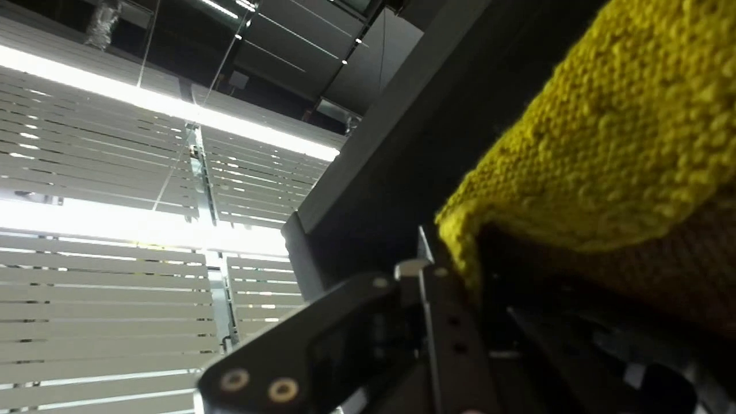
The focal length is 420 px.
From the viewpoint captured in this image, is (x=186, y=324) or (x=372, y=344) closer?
(x=372, y=344)

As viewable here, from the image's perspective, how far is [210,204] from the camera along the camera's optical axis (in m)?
4.034

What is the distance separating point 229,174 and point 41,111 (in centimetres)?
164.3

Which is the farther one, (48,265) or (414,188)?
(48,265)

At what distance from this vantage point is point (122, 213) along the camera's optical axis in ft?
11.225

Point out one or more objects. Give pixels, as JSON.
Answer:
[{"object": "yellow cloth", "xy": [632, 126]}]

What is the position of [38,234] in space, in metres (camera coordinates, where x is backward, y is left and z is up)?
(-2.953, 2.309, -0.193)

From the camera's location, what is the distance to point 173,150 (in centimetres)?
418.3

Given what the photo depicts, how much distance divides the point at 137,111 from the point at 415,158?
4680 millimetres

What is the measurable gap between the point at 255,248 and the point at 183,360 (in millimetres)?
1268

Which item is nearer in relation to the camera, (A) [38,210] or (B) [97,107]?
(A) [38,210]

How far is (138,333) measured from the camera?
9.583 feet

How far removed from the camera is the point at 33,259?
2.831 meters

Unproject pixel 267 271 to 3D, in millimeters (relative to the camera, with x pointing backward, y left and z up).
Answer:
(-3938, 940, -601)

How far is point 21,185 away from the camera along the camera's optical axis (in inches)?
122.32

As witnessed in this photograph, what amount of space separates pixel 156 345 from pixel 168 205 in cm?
129.9

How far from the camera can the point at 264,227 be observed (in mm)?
4235

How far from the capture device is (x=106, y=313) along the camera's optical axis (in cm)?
287.0
